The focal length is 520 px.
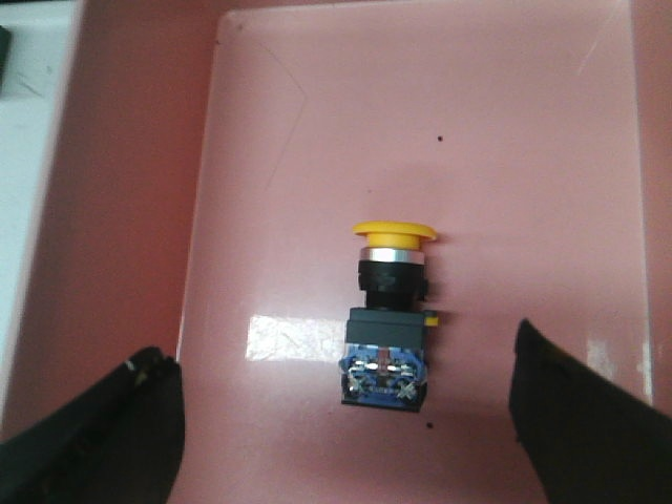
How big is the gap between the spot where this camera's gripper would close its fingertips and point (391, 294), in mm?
107

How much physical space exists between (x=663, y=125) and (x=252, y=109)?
19.5 centimetres

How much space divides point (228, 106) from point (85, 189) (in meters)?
0.109

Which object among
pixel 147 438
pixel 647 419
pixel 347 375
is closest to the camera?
pixel 647 419

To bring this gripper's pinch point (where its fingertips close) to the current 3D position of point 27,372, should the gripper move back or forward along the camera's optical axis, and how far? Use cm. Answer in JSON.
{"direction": "forward", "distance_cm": 5.6}

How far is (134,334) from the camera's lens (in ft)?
0.751

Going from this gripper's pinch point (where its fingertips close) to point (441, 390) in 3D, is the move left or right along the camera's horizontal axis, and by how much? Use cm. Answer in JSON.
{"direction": "right", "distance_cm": 4.7}

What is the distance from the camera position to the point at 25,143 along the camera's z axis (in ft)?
1.011

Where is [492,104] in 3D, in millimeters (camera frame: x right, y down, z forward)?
(80, -67, 258)

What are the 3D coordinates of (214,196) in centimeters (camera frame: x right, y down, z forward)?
(-6.3, -2.3, 27.6)

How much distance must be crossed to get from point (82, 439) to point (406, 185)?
203 mm

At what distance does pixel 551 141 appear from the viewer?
24.9 centimetres

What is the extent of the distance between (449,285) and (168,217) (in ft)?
0.459

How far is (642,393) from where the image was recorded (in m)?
0.223

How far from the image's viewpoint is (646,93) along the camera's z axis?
0.236 metres

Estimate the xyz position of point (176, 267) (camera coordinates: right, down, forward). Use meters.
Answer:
(-0.079, 0.014, 0.261)

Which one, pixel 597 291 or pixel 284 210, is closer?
pixel 597 291

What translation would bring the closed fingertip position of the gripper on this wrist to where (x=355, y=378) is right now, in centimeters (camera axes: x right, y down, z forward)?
(0.6, 2.6, 9.9)

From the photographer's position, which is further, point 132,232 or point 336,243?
point 336,243

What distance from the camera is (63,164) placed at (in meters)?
0.186

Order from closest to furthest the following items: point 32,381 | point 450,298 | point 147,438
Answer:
point 147,438 → point 32,381 → point 450,298

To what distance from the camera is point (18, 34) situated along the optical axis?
0.325 meters

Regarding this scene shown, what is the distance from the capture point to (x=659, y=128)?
0.731 ft

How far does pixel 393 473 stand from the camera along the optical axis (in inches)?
9.24

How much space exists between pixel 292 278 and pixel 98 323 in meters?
0.092

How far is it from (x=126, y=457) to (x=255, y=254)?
0.176 meters
